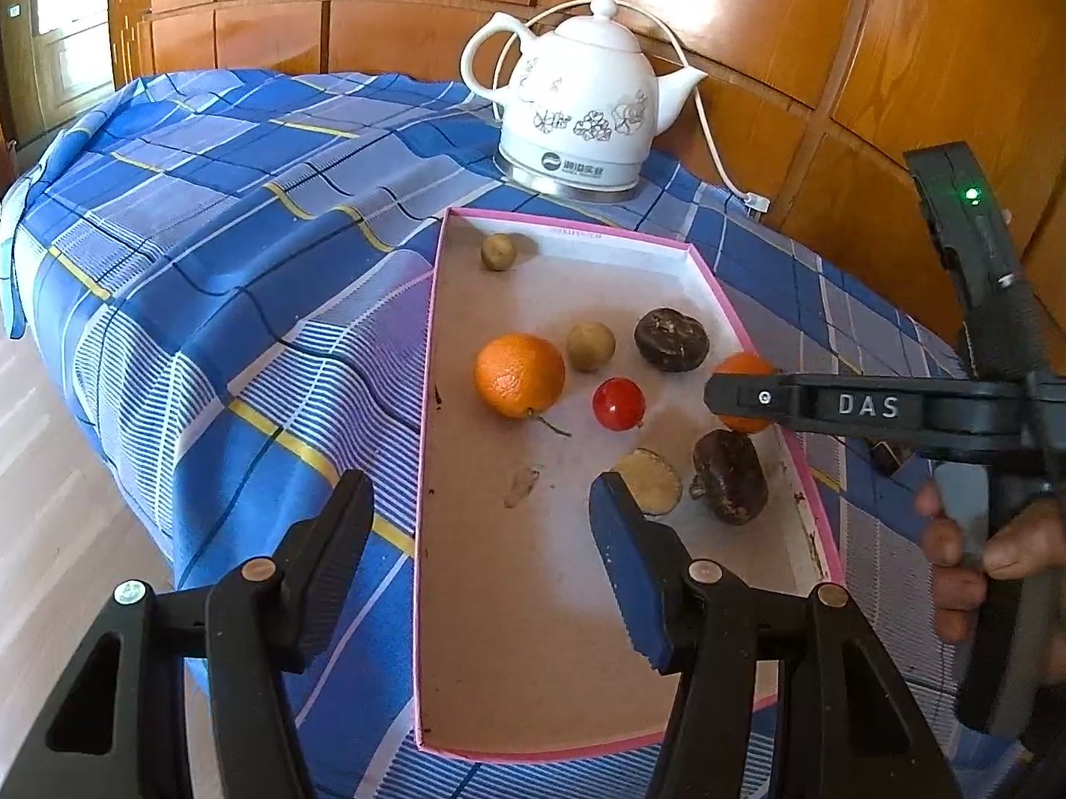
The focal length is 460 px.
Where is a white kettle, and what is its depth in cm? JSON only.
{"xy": [585, 104], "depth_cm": 34.4}
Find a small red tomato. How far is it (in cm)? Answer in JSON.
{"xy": [618, 402], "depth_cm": 21.0}
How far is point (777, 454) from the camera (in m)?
0.207
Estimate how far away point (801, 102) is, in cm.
38.3
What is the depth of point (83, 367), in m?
0.223
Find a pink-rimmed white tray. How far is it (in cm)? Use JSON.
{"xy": [527, 669], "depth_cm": 14.2}
